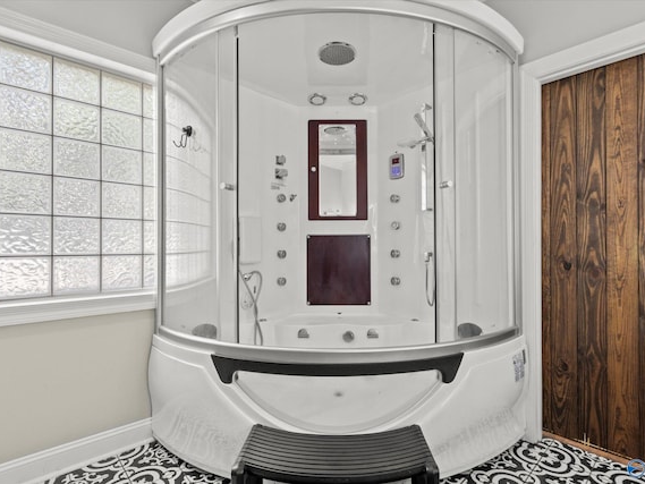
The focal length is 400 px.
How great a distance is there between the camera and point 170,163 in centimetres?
221

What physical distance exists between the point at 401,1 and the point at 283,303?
1.70 m

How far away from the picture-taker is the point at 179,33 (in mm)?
2052

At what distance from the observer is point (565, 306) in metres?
2.14

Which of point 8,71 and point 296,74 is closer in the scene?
point 8,71

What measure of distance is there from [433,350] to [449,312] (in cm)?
23

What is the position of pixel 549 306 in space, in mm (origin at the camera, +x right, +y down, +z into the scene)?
(1252, 357, 2199)

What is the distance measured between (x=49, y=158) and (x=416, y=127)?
6.24 feet

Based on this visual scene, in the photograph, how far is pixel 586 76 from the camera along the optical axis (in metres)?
2.03

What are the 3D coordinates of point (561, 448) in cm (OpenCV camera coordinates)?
(124, 107, 206)

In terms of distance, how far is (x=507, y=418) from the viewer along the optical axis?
198cm

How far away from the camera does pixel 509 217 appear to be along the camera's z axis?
2.13m

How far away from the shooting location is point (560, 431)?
2.17 m

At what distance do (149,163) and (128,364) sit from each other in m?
1.14

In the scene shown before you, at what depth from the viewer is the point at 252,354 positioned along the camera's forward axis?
5.74 ft

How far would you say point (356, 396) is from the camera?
5.57 ft

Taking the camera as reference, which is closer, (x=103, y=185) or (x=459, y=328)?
(x=459, y=328)

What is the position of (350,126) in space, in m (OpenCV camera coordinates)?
(0.18, -0.74, 2.58)

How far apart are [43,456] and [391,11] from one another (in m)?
2.58

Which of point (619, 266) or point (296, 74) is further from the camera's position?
point (296, 74)

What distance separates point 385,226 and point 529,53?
1225mm
